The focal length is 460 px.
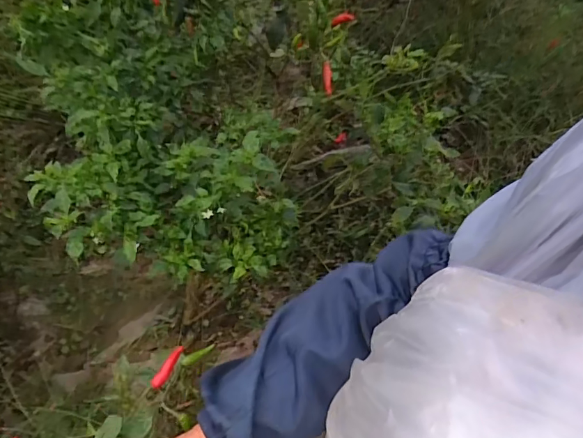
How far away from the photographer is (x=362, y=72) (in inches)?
40.20

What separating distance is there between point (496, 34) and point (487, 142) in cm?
34.4

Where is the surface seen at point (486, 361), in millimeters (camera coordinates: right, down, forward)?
(67, 49, 157)

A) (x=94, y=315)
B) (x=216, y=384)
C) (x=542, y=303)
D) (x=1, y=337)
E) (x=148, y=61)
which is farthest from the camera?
(x=94, y=315)

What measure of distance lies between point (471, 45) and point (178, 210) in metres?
1.12

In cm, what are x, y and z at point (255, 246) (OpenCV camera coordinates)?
(-5.7, 4.4, 73.4)

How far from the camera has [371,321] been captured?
0.35 m

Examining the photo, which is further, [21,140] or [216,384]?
[21,140]

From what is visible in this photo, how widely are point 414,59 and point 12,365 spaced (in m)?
1.12

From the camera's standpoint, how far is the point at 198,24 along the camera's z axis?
2.318 feet

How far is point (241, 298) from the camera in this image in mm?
1210

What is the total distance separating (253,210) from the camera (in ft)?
2.67

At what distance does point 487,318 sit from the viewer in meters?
0.17

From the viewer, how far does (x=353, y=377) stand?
0.23 metres

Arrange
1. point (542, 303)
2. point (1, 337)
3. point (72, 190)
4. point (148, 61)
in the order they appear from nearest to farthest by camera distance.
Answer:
point (542, 303)
point (72, 190)
point (148, 61)
point (1, 337)

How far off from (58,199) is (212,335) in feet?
2.05

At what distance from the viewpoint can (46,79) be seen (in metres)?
0.66

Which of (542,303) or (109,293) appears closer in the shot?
(542,303)

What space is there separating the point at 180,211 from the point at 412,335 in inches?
21.46

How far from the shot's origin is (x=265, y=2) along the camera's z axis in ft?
2.63

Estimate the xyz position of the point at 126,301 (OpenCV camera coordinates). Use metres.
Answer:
(-0.454, 0.227, 1.256)

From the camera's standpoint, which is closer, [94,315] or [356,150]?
[94,315]

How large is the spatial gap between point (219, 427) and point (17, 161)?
152.5cm
